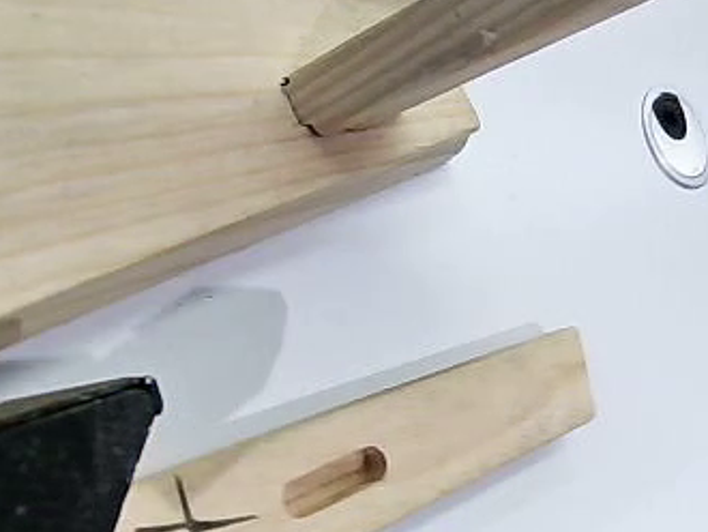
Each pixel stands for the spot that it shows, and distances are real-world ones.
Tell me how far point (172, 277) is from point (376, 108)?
2.98 inches

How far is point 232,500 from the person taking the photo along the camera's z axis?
172mm

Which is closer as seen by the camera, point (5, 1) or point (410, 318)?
point (5, 1)

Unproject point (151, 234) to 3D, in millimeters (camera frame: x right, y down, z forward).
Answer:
(-49, -7, 173)

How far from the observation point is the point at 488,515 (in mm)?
221

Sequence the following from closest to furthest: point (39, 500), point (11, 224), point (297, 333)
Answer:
point (39, 500)
point (11, 224)
point (297, 333)

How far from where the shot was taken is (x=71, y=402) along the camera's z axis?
0.08 m

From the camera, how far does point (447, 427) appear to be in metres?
0.20

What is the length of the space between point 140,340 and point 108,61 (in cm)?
7.1

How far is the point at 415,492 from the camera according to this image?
189mm

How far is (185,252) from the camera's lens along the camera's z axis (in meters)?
0.19

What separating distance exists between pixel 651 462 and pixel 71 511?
254mm

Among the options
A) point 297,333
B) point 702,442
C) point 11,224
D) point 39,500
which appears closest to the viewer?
point 39,500

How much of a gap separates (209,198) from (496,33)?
3.31 inches

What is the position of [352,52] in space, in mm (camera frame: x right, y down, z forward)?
(1, -55, 183)

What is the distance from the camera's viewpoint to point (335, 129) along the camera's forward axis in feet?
0.68

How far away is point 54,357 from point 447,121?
5.63 inches

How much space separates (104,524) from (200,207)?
10.7cm

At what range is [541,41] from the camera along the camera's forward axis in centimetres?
15.0

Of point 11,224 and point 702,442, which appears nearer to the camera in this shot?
point 11,224

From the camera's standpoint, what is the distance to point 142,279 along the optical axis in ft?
0.61

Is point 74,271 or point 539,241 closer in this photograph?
point 74,271

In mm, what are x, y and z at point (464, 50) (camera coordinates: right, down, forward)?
(26, -50, 159)
